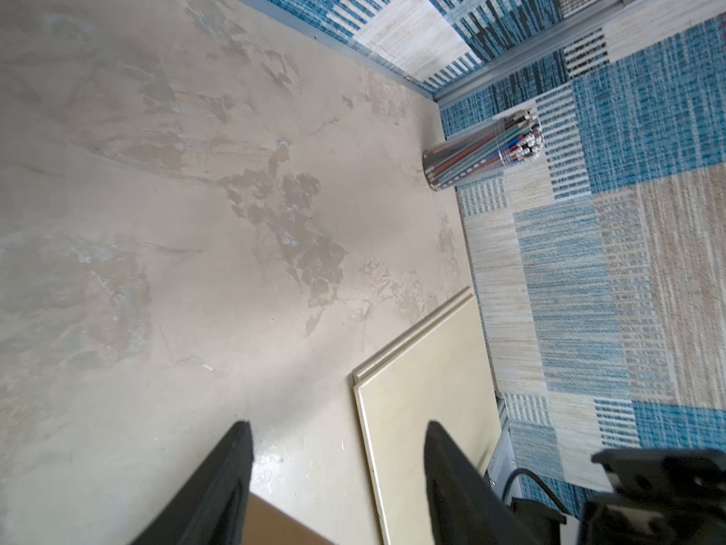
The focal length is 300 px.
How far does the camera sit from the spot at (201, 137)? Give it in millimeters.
Roughly 250 mm.
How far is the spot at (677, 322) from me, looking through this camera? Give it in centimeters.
Its depth is about 59.3 cm.
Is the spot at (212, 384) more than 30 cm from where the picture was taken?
no
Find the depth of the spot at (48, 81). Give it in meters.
That's 0.175 m.
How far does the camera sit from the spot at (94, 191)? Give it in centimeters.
Looks like 18.9 cm.
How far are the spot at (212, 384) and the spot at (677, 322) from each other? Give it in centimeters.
Roughly 77.0 cm.
